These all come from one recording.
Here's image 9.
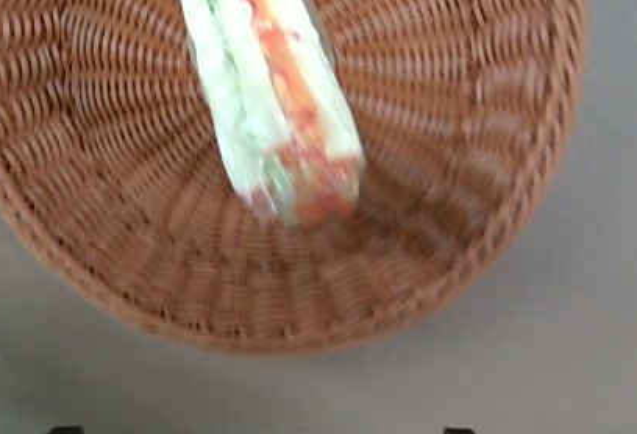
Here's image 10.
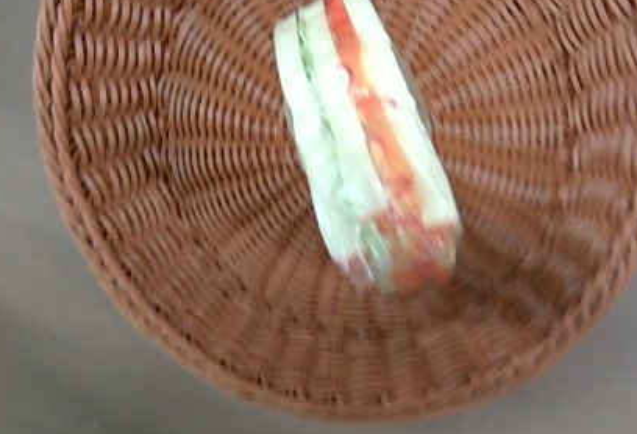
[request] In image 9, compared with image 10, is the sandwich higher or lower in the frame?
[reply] higher
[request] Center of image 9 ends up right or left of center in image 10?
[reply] right
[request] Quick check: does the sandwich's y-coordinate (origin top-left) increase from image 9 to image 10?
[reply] yes
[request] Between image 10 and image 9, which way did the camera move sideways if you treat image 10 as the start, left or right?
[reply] right
